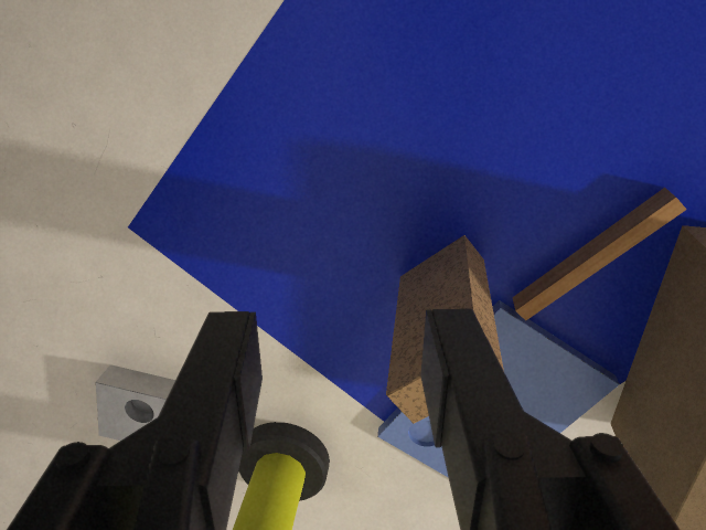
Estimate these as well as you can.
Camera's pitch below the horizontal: 62°
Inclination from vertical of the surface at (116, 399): 90°
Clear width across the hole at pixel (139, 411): 28 mm
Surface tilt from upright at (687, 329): 0°
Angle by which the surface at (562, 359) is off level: 0°
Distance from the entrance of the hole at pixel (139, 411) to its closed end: 13 mm
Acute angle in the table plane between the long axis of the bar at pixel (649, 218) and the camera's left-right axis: 47°
